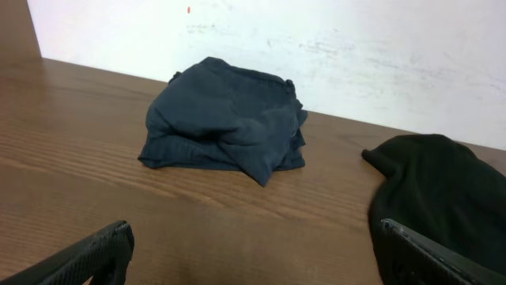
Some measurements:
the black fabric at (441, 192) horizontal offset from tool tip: right 29.6 centimeters
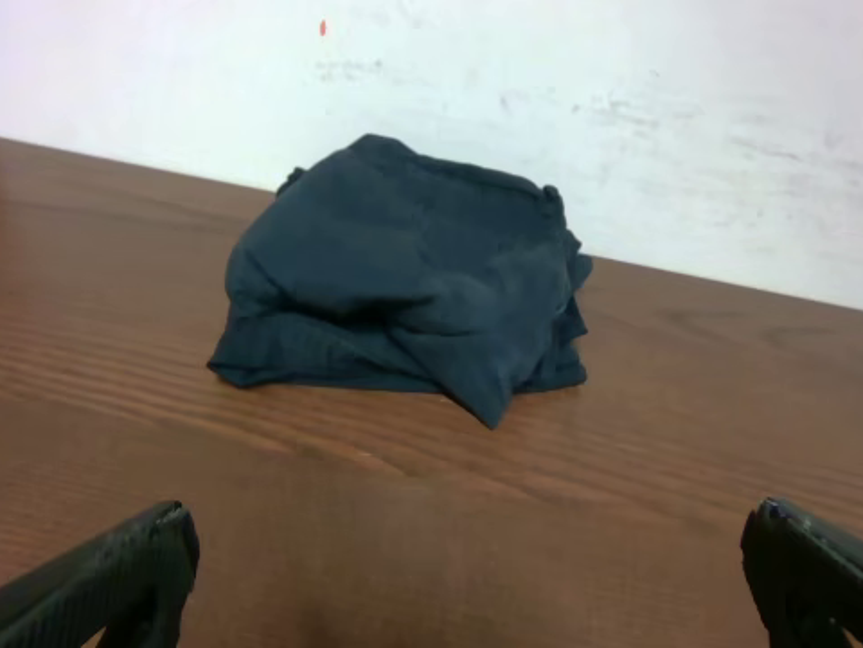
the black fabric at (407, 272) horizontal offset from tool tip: left 3.9 centimeters
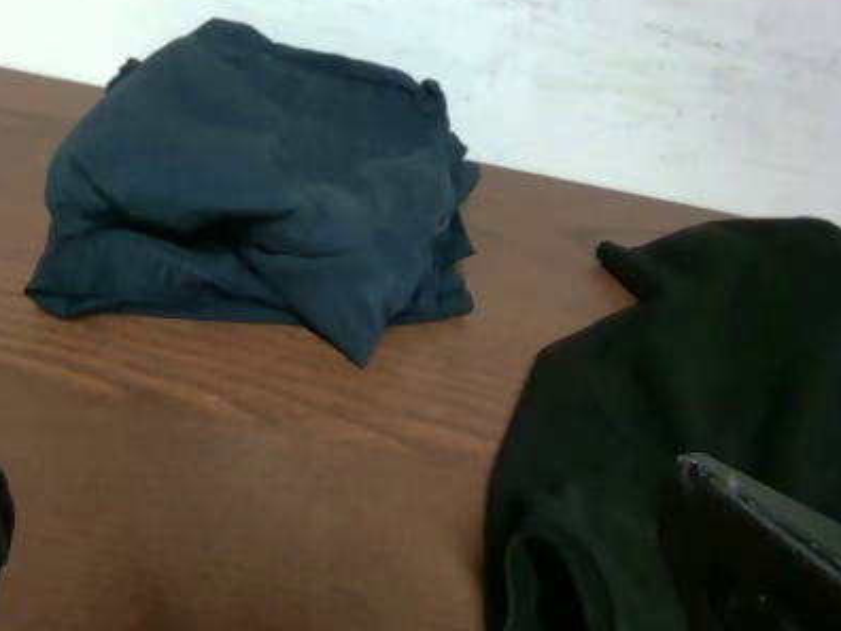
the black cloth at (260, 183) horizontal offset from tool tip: left 3.9 centimeters
